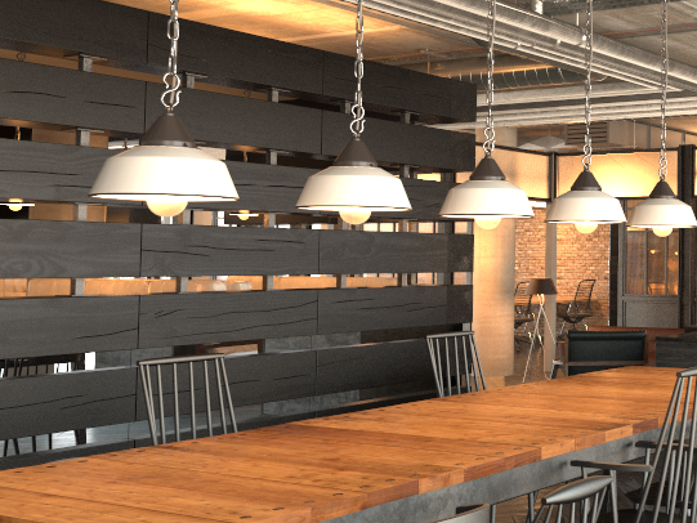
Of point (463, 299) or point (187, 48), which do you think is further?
point (463, 299)

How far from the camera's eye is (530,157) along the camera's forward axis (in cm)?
1316

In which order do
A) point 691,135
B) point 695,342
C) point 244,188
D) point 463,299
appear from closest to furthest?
point 244,188, point 695,342, point 463,299, point 691,135

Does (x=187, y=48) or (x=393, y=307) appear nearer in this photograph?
(x=187, y=48)

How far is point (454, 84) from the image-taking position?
826cm

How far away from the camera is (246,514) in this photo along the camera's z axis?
9.23 ft

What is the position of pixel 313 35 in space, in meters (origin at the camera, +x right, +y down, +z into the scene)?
(-0.25, -1.73, 8.74)

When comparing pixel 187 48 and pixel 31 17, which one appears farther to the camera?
pixel 187 48

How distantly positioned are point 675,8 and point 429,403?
11.8 ft

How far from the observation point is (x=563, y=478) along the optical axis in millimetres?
3654

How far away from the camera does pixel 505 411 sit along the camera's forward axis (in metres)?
4.36

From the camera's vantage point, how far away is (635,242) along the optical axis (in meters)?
13.8

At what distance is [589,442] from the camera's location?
3.68 meters

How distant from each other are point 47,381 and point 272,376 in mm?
1358

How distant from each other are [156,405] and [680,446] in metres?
3.76

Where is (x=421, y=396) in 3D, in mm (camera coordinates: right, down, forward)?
(522, 971, 8073)

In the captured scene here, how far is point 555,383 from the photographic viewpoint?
5279mm

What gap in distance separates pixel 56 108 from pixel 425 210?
8.83 feet

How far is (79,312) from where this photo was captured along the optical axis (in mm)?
6325

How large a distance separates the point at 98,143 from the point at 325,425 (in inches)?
224

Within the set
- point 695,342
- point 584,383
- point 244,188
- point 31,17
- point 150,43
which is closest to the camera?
point 584,383

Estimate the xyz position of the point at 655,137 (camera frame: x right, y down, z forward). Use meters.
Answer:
(3.60, -1.52, 12.87)

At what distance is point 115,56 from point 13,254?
1152 mm
